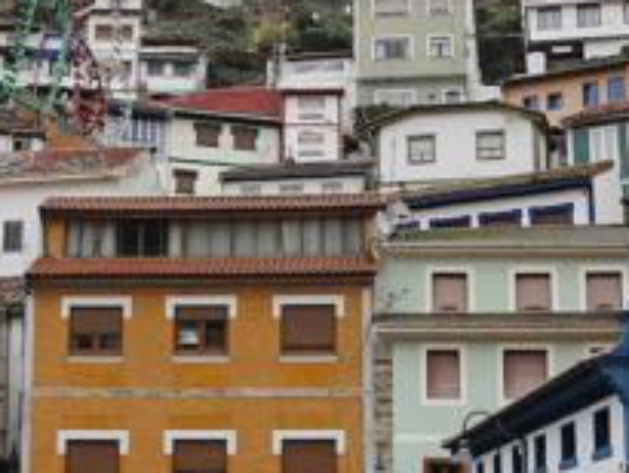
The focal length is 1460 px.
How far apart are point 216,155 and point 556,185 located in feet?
79.6

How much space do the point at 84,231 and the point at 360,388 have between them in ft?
27.8

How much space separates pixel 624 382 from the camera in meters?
19.3

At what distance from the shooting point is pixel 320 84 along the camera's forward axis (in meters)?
77.2

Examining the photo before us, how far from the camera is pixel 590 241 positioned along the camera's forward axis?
37496mm

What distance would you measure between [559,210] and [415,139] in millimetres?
10984

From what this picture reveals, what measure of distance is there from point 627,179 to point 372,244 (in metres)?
25.5

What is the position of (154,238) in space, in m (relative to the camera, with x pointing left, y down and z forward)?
(4.21, 0.04, 38.54)

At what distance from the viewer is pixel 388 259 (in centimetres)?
3730

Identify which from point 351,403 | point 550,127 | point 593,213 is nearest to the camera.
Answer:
point 351,403

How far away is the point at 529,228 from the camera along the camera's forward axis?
38216 millimetres

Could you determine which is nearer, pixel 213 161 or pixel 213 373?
pixel 213 373

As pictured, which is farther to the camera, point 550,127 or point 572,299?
point 550,127

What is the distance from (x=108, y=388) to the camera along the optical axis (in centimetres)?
3646

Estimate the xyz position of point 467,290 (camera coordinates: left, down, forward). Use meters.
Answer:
(-3.90, 1.37, 37.34)

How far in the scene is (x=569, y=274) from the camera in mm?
37375

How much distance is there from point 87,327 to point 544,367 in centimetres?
1146

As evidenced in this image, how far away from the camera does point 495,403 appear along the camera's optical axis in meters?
35.9

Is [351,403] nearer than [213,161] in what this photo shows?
Yes

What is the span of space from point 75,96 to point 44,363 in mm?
23507

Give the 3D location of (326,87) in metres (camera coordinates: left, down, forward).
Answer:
(-0.60, -7.38, 72.85)

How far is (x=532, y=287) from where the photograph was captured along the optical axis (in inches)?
1472

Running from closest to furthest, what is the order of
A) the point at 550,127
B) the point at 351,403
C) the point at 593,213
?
the point at 351,403 < the point at 593,213 < the point at 550,127
